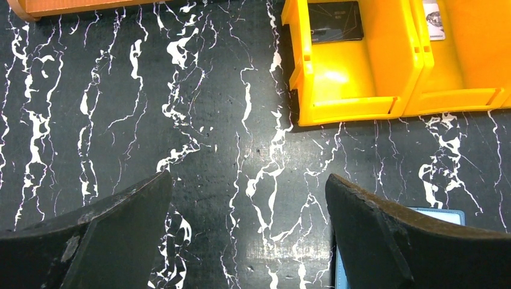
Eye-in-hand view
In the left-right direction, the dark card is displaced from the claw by 4.5 inches right.
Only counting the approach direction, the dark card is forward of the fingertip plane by 10.2 inches.
